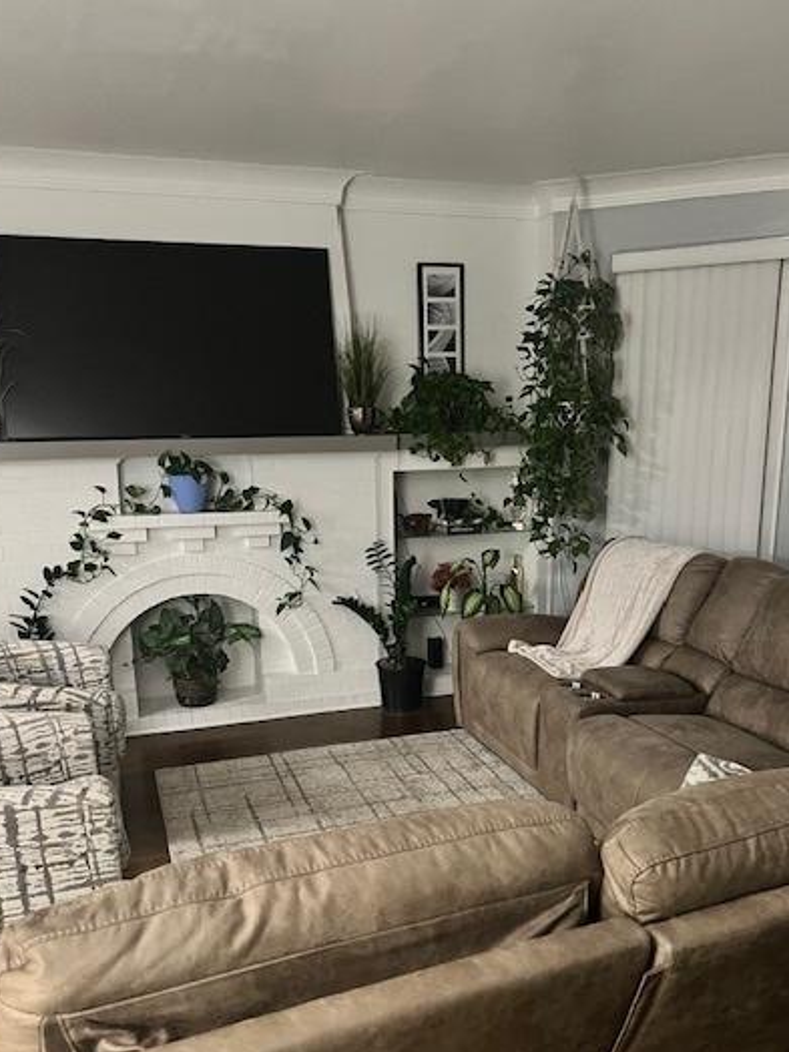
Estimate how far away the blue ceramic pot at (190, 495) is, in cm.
433.6
